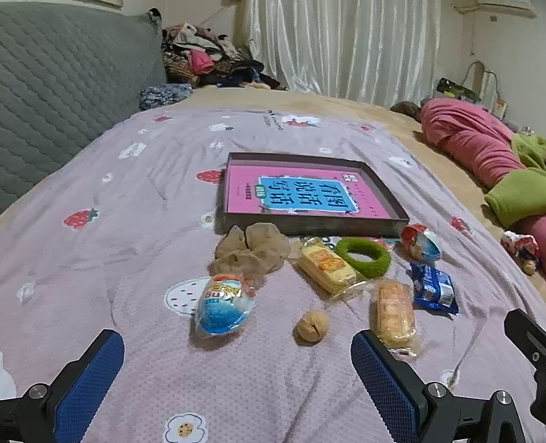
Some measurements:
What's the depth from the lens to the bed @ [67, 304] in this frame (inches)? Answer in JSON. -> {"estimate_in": 9.2}
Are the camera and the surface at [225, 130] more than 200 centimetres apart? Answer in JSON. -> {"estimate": false}
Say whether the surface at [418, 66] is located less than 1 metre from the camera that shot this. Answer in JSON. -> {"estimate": false}
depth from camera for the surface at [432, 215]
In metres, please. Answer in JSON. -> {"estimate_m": 0.489}
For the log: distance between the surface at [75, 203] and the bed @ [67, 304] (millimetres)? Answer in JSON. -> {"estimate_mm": 236}
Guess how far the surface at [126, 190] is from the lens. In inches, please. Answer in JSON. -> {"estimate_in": 17.6}
